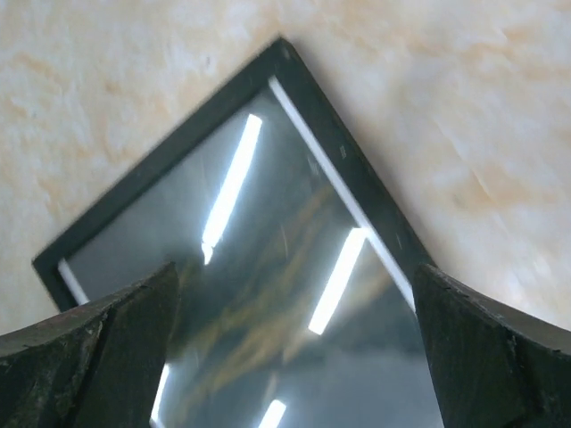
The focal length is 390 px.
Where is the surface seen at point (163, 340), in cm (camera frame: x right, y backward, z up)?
(-4.1, -13.2, -4.3)

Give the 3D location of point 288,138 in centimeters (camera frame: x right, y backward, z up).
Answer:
(0.3, -29.8, 5.8)

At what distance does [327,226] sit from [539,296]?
0.501 ft

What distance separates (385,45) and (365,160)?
3.13 inches

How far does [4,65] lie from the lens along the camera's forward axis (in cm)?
40.0

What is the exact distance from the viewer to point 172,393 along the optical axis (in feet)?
1.245

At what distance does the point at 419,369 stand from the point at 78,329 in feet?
0.836

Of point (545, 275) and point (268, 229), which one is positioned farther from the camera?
point (268, 229)

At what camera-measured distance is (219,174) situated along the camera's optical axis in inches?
12.77

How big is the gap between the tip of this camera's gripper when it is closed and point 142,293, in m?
0.058

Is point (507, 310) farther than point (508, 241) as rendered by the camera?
No

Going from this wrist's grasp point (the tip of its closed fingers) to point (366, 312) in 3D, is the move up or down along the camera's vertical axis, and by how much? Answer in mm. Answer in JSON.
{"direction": "down", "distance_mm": 53}

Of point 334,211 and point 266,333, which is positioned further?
point 266,333

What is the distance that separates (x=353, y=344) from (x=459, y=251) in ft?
0.352

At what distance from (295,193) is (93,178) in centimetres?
20.8

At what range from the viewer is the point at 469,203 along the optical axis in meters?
0.256

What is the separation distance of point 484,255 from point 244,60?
0.752 ft

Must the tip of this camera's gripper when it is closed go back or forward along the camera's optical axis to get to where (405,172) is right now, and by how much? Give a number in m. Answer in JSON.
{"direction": "forward", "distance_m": 0.120}

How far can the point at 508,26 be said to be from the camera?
0.762 ft

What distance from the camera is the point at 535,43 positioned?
22.8cm

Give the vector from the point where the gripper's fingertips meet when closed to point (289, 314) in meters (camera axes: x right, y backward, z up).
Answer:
(-0.001, -0.170, -0.061)

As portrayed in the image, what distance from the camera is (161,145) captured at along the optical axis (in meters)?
0.330

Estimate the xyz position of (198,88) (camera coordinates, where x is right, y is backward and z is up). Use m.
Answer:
(-0.071, -0.322, 0.103)

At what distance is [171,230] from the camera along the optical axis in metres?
0.351

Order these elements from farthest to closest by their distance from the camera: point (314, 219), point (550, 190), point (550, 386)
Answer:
point (314, 219), point (550, 190), point (550, 386)

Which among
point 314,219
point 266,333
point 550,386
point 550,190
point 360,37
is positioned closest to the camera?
point 550,386

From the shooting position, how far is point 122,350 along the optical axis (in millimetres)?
101
